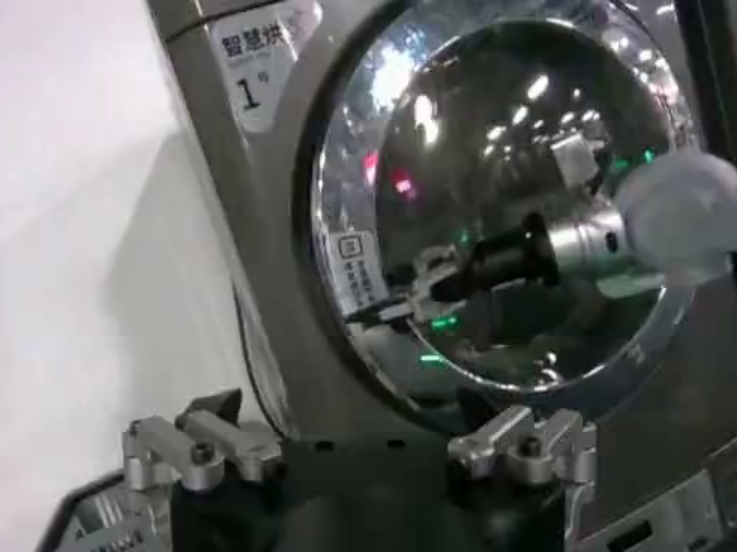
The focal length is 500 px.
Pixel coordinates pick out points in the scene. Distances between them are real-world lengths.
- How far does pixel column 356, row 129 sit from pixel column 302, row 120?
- 6.1 cm
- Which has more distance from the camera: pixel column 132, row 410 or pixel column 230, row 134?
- Pixel column 132, row 410
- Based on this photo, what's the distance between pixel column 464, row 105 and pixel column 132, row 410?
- 103.6 cm
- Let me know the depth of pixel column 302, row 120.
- 53.2 cm
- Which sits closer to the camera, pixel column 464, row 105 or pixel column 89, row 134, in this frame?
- Pixel column 464, row 105
